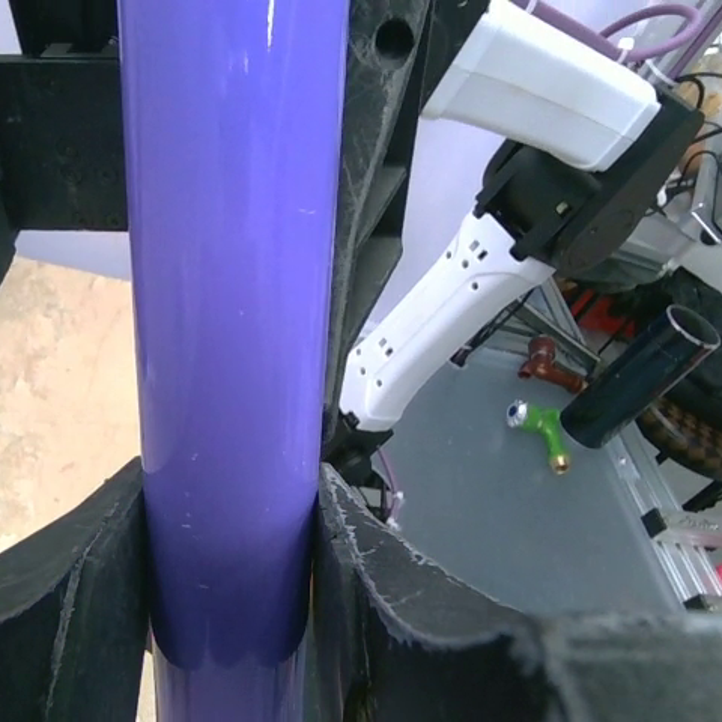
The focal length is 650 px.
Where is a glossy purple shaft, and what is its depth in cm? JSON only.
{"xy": [233, 63], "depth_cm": 8.6}
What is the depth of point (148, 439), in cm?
11.2
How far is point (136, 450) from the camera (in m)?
0.64
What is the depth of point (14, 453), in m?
0.59
